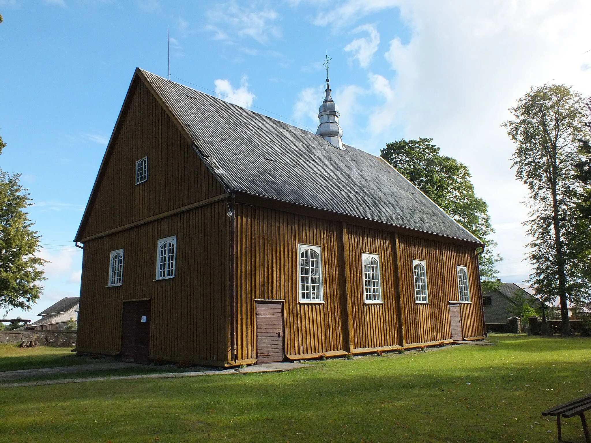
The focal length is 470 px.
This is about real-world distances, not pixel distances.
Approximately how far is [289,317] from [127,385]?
530cm

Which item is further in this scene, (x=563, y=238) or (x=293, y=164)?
(x=563, y=238)

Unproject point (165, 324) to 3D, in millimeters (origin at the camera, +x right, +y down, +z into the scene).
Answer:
(-3963, 3147, 14445)

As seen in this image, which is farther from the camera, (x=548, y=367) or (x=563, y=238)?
(x=563, y=238)

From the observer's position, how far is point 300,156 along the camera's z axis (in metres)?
18.8

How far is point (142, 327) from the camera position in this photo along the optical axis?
15.6m

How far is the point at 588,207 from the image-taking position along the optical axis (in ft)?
43.4

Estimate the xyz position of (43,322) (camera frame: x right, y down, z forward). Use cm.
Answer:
(-2477, 992, 4672)

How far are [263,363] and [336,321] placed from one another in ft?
10.4

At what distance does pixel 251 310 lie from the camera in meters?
12.9

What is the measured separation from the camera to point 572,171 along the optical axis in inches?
1156

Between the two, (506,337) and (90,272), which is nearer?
(90,272)

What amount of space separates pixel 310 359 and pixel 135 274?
6812mm

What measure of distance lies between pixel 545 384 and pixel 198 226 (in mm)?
9476

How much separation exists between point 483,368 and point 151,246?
34.9 feet

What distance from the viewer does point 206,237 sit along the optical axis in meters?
13.4

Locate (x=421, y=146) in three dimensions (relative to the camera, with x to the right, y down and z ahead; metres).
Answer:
(9.66, -5.80, 36.50)

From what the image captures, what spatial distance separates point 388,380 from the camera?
10.0m

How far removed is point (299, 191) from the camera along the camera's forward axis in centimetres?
1509

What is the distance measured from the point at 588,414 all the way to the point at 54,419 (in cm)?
741

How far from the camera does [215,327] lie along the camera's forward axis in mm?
12570

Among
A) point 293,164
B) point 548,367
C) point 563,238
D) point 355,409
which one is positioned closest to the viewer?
point 355,409

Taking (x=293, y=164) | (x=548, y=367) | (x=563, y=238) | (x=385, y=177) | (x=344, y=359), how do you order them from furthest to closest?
(x=563, y=238) → (x=385, y=177) → (x=293, y=164) → (x=344, y=359) → (x=548, y=367)
